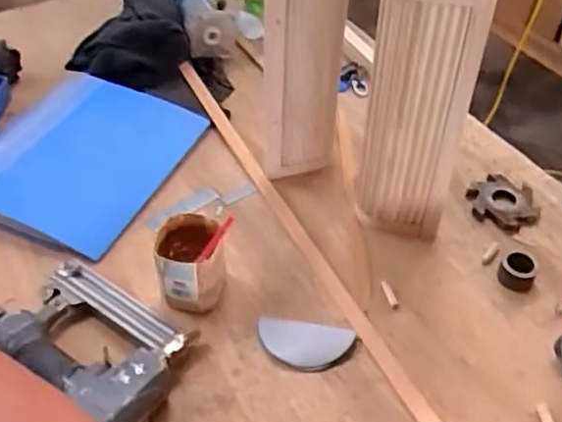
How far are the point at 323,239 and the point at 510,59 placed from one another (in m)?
1.607

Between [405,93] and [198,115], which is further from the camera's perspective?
[198,115]

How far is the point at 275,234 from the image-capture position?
2.874ft

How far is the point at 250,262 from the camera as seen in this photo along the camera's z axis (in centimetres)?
83.0

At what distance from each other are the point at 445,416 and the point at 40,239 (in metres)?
0.542

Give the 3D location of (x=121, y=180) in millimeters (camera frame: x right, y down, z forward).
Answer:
(-232, -48, 948)

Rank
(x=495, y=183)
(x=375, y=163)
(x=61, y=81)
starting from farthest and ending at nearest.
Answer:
(x=61, y=81) → (x=495, y=183) → (x=375, y=163)

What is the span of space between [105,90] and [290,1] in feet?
1.327

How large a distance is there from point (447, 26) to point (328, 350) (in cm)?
38.7

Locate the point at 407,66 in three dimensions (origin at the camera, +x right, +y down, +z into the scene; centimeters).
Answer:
(14.5, -16.7, 71.1)

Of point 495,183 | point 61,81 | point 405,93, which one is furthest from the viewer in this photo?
point 61,81

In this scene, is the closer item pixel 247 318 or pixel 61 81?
pixel 247 318

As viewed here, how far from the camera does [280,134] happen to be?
907 mm

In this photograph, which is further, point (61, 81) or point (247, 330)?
point (61, 81)

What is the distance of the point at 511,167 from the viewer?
37.95 inches

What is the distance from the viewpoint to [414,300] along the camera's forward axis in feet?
2.626

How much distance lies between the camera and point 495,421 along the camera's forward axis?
0.690 meters

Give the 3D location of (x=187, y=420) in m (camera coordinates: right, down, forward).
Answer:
(-0.097, 0.217, 0.706)

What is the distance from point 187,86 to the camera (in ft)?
3.463

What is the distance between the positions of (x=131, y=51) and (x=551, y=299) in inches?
28.91

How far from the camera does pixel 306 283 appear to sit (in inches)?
32.19

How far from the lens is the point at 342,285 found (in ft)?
2.681

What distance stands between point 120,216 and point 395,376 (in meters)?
0.436
